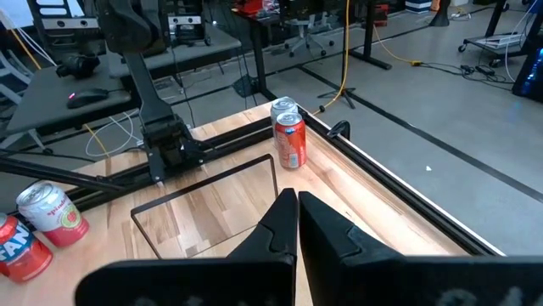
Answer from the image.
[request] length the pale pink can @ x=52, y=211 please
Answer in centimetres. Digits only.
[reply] 13.1
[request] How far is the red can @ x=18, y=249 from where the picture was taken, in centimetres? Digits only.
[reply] 44.8
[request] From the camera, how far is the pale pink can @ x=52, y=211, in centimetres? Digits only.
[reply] 48.3
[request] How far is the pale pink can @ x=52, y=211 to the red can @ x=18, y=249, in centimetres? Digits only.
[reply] 7.0
